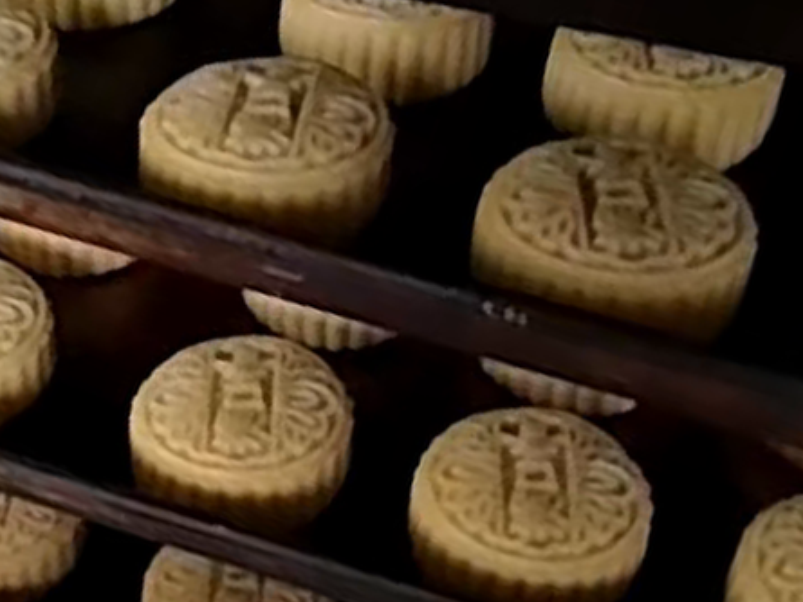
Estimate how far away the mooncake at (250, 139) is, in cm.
37.3
